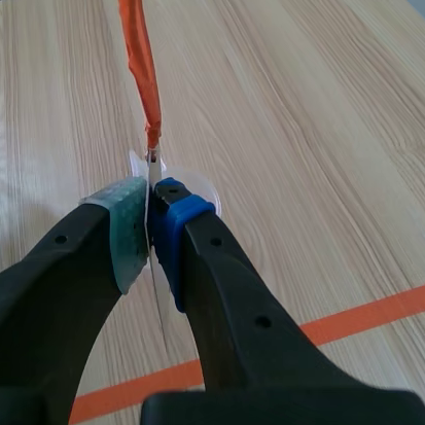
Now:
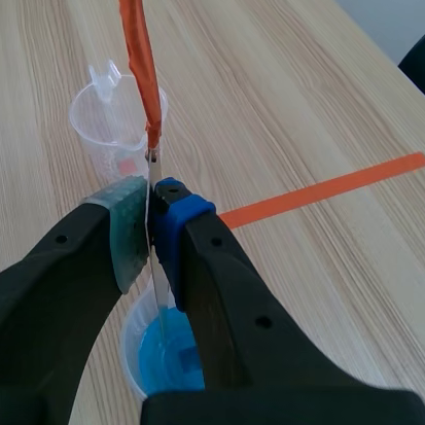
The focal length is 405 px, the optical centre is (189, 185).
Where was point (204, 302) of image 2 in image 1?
on the gripper
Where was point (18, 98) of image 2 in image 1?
[62, 170]
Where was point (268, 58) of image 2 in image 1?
[345, 108]
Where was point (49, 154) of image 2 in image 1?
hidden
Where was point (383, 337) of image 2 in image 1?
out of view
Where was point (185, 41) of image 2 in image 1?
[245, 90]
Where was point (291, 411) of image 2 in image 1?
on the gripper
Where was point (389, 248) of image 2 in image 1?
out of view
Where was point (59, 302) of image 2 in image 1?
on the gripper
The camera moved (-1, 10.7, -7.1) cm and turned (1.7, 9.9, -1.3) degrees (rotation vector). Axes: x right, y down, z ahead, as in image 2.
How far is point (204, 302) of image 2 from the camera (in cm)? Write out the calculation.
Same point in image 1: it moves with the camera, so can't triangulate
Depth by eye: about 8.4 cm
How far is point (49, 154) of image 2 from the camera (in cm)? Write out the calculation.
Same point in image 1: hidden, so can't triangulate
Depth by eye: about 47.4 cm
